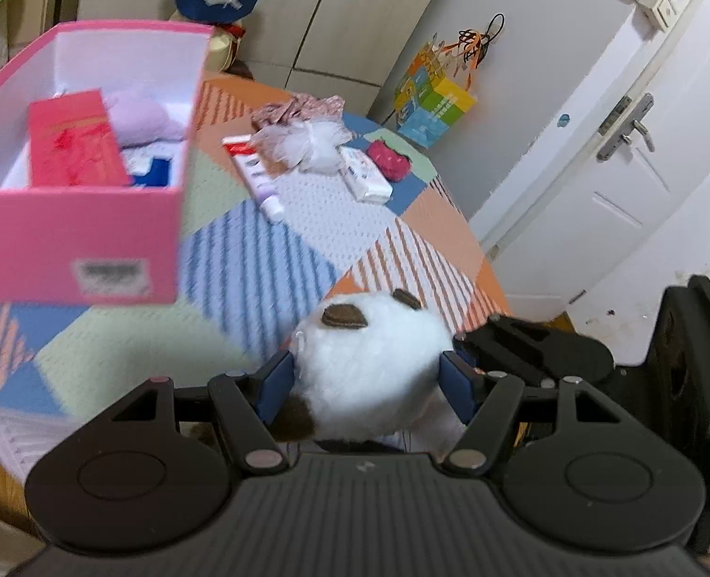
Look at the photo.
1. So which is further, the surface at (x=562, y=105) or the surface at (x=277, y=402)?
The surface at (x=562, y=105).
2. Guess how far the surface at (x=292, y=103) is from the lens. I need it in cm.
Around 35.6 cm.
3. Looking from the camera, how much further away is the surface at (x=313, y=113) than the surface at (x=367, y=356)? I need it in cm.
Around 22.1 cm.
